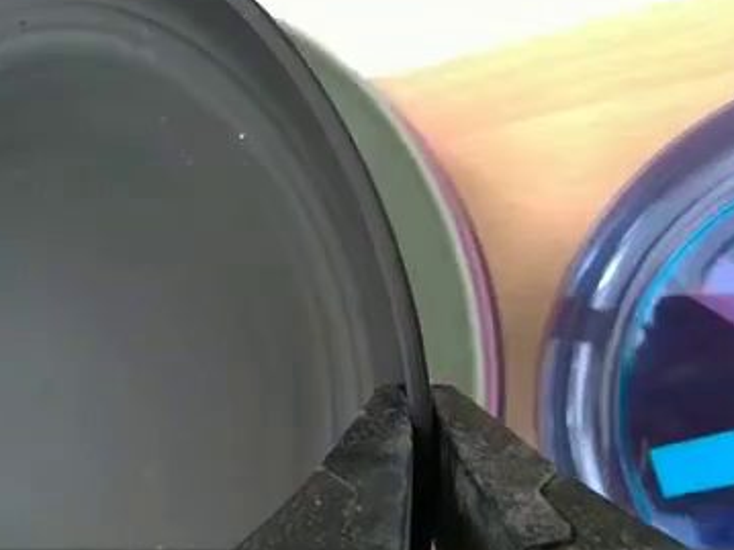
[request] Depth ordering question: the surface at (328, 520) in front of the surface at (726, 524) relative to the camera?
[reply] yes
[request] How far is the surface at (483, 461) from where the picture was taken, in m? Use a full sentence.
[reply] The camera is separated from the surface at (483, 461) by 0.076 m.
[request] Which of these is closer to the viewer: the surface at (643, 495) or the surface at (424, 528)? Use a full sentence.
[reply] The nearer to the camera, of the surface at (643, 495) and the surface at (424, 528), is the surface at (424, 528).
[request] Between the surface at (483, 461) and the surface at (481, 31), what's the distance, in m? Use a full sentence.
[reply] The Euclidean distance from the surface at (483, 461) to the surface at (481, 31) measures 0.157 m.
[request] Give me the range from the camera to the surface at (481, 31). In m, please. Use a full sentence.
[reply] The surface at (481, 31) appears at a camera distance of 0.201 m.
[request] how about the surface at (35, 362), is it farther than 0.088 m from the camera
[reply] yes
